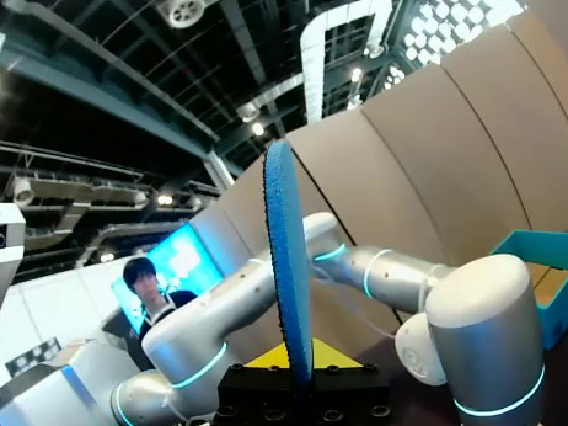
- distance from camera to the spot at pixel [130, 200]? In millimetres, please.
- 5345 mm
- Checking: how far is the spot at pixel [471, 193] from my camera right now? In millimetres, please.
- 1604 mm
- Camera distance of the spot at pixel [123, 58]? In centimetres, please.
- 309.5 cm
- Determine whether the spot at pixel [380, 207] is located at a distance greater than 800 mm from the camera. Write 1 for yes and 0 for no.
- 1
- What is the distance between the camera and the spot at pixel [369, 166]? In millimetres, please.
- 1787 mm
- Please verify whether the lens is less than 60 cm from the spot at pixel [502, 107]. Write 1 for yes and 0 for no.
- 0
